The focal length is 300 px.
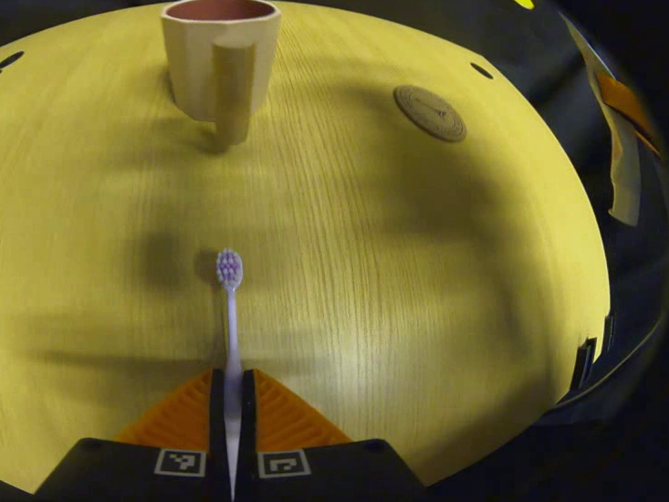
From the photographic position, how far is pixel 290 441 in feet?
0.251

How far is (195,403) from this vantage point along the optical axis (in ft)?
0.296

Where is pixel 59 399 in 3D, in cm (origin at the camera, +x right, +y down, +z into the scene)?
(-14.6, 10.4, 9.1)

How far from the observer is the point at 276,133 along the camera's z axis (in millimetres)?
202

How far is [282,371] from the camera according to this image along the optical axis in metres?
0.150

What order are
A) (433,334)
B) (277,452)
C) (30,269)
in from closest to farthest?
(277,452) < (30,269) < (433,334)

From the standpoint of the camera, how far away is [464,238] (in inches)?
9.20

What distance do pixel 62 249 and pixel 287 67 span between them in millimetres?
271

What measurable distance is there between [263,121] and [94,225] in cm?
15.1

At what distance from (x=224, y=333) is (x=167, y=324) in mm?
32

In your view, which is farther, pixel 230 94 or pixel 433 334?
pixel 433 334

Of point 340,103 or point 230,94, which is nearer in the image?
point 230,94

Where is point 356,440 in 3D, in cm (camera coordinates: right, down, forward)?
(2.6, 13.4, 15.2)

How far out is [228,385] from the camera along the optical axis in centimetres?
12.1

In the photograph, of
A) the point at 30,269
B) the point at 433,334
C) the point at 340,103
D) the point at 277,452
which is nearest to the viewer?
the point at 277,452

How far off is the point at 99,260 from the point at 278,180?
12.9 cm

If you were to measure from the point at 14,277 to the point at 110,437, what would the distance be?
0.133 m

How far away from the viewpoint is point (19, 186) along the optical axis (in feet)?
0.368

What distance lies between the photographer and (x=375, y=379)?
0.556 feet

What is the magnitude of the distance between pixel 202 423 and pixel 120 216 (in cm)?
14.2

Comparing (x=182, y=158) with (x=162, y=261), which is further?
(x=182, y=158)

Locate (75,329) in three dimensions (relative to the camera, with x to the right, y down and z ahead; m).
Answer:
(-0.139, 0.054, 0.110)

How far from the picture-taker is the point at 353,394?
16.1 cm
